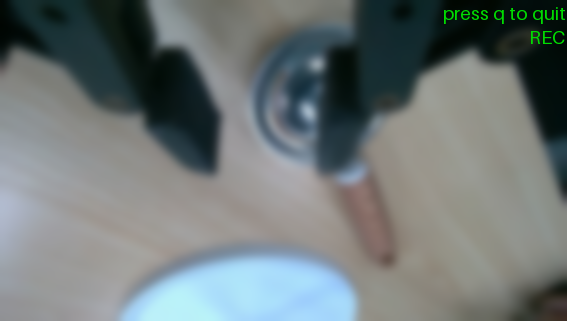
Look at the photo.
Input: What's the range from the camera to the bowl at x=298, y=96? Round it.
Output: 14cm
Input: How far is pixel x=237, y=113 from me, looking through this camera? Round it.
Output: 15cm
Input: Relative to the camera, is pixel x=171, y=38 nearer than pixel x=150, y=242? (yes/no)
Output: Yes
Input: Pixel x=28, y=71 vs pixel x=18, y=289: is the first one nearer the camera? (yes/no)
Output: Yes
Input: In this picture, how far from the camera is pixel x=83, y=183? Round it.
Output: 16cm
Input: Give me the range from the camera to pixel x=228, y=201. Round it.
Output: 19cm
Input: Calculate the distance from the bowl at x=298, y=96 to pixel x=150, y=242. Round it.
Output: 14cm
